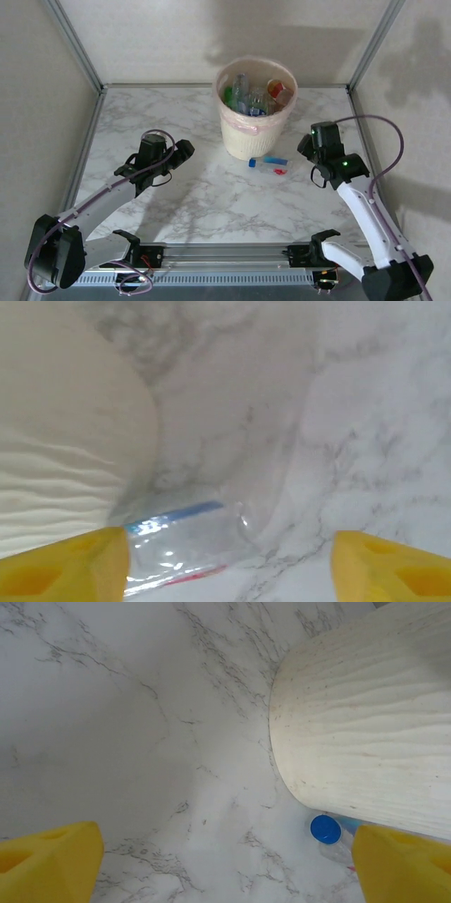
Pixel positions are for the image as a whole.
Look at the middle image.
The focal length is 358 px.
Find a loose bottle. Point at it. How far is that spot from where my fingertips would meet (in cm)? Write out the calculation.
Where the fingertips would meet: at (231, 547), depth: about 9.3 cm
Loose bottle: at (183, 538), depth: about 31.1 cm
Forward = object depth - fingertip depth = 31.1 - 9.3 = 21.8 cm
Right of the fingertips: about -4.0 cm
Down from the fingertips: about 7.7 cm
Straight-line distance = sqrt(forward^2 + right^2 + down^2) = sqrt(21.8^2 + (-4.0)^2 + 7.7^2) = 23.5 cm
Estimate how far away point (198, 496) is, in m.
0.319
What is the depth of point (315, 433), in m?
0.309
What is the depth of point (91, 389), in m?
0.238
